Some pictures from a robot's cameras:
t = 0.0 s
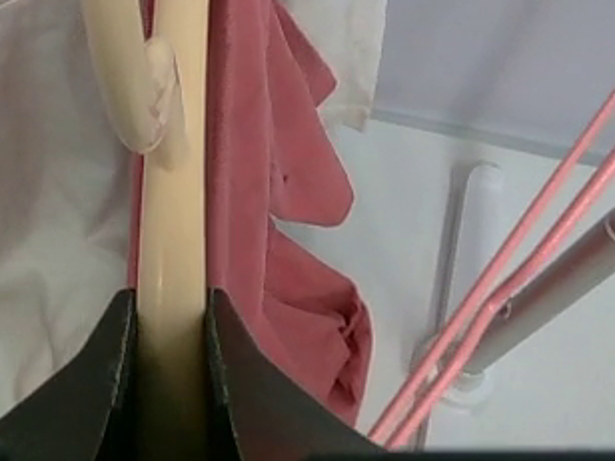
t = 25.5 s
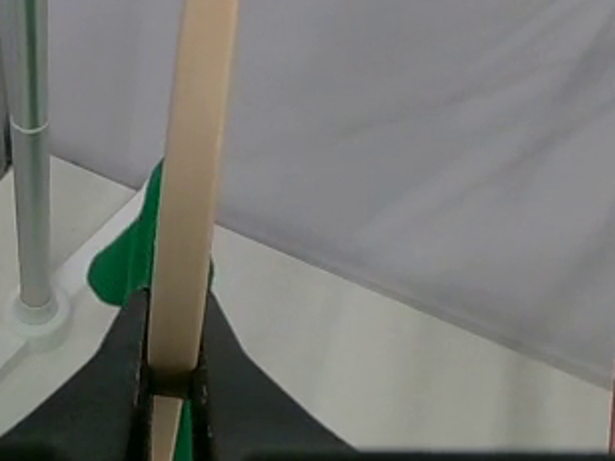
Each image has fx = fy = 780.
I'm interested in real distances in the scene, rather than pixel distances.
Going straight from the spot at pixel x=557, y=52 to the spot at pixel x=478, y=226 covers 0.174m.
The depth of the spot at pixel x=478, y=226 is 0.665m.
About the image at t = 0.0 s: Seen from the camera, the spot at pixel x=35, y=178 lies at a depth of 0.421m.
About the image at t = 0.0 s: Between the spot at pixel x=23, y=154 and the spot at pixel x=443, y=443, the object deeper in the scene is the spot at pixel x=443, y=443.
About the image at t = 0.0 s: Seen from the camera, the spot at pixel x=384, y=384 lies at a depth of 0.600m.
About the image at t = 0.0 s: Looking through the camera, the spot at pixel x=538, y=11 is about 0.614m away.
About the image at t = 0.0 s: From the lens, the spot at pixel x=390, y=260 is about 0.653m away.
